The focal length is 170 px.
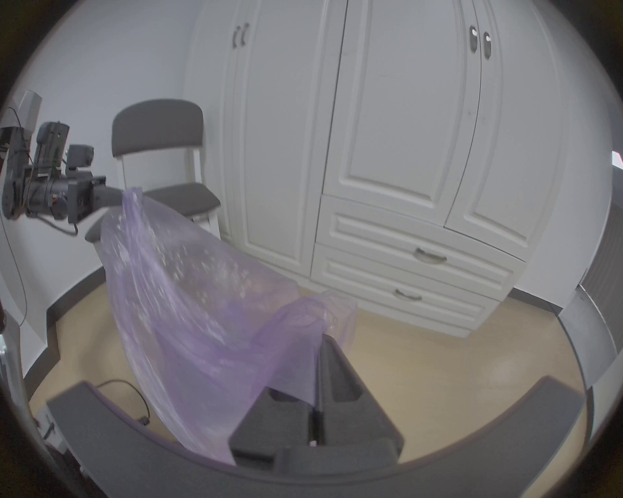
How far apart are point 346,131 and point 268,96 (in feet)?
0.977

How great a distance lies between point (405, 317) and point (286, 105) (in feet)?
3.017

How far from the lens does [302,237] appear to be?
0.647m

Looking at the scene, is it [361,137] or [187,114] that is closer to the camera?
[361,137]

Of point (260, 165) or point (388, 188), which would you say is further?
point (260, 165)

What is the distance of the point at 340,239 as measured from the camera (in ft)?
1.920

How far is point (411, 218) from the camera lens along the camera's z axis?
0.458 m

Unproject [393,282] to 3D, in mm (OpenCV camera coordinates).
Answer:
(305, 121, 581)

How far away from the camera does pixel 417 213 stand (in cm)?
44.6

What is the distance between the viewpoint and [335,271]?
66.0 centimetres

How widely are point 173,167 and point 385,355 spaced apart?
1.341 m

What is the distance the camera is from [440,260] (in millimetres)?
465

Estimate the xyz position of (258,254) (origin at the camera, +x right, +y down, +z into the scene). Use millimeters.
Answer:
(-255, 25, 795)

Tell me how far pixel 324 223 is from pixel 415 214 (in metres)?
0.296

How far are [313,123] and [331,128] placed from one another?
5.9cm

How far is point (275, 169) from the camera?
1.820 ft

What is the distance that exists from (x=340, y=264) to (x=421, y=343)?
1.589 ft

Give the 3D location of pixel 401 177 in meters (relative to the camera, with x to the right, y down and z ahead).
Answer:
(0.257, -0.204, 0.419)

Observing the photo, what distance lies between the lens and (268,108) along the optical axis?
453 millimetres

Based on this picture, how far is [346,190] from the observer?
499mm

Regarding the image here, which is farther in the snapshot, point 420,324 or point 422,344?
point 420,324
